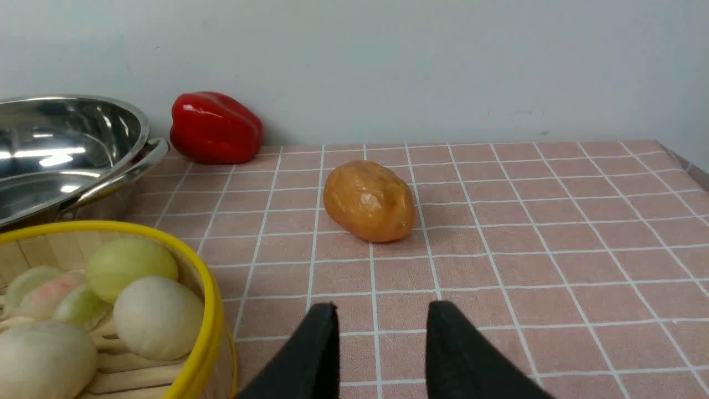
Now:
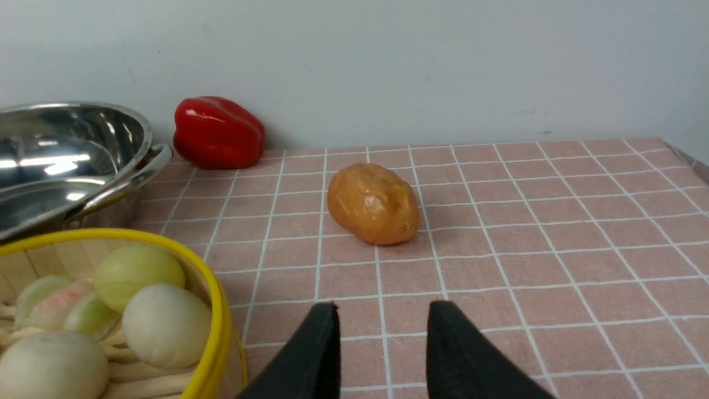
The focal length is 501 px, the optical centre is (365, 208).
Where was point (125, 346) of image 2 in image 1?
[115, 337]
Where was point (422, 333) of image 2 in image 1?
[413, 331]
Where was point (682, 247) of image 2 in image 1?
[675, 250]
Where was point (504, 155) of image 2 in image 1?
[501, 156]
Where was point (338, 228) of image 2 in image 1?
[333, 225]
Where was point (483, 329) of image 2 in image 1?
[477, 328]
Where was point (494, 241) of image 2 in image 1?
[489, 240]
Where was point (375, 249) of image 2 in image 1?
[370, 246]
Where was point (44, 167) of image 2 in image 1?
[39, 159]
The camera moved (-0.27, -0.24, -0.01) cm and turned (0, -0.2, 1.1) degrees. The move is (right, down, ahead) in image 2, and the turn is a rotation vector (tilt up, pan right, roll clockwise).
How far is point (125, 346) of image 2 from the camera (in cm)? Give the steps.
In image 1: (115, 337)
Lens distortion: small
Without the rotation = (115, 337) rotated by (0, 0.2, -1.1) degrees = (120, 342)
Shift in x = 120 - 125 = -5 px, too small to triangulate
Depth by eye: about 32.7 cm
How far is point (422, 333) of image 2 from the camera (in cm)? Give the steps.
In image 1: (413, 331)
Lens distortion: small
Without the rotation = (413, 331) rotated by (0, 0.2, -1.1) degrees = (417, 330)
Shift in x = 417 - 422 = -5 px, too small to triangulate
Depth by eye: about 34.0 cm
